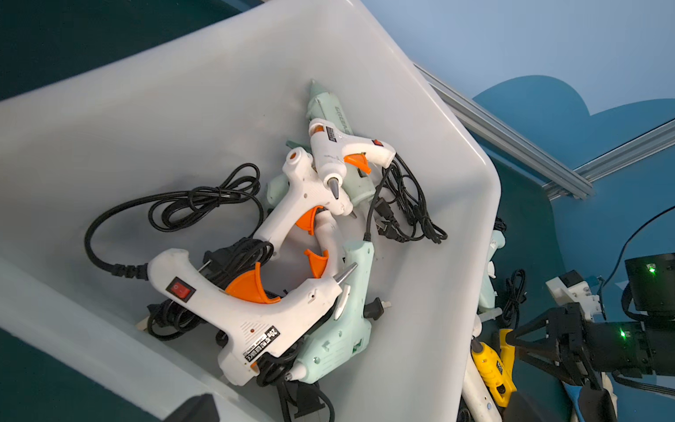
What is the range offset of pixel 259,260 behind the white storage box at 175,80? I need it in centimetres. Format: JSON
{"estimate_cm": 6}
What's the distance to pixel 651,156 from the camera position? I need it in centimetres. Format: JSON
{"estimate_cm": 58}
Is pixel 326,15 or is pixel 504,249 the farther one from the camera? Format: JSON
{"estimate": "pixel 504,249"}
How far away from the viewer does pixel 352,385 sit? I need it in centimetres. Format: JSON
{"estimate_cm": 28}
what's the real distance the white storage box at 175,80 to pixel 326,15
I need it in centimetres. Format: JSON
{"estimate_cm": 20}
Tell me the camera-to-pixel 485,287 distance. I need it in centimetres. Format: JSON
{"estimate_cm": 43}
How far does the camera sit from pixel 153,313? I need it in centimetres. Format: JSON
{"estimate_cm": 22}
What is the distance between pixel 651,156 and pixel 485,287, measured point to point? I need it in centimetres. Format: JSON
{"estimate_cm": 52}
